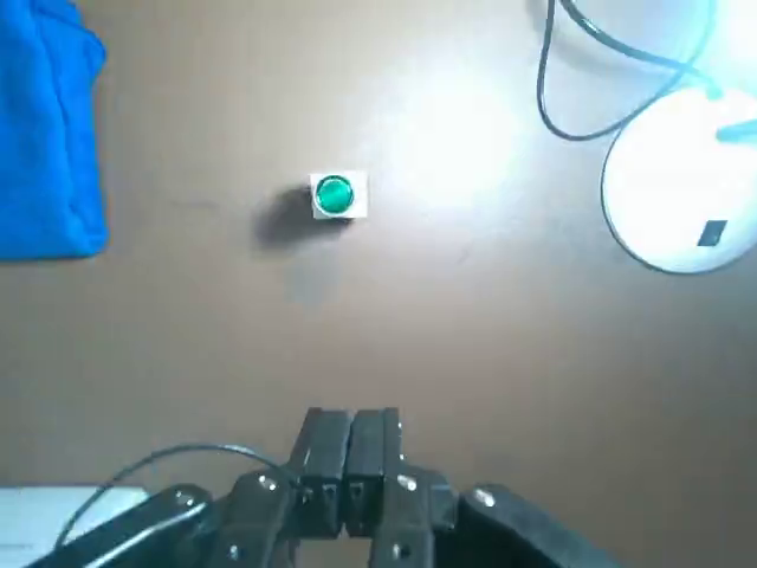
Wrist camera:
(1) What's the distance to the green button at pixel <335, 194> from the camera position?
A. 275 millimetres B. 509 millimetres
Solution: A.
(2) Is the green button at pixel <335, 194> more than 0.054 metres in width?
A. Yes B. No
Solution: B.
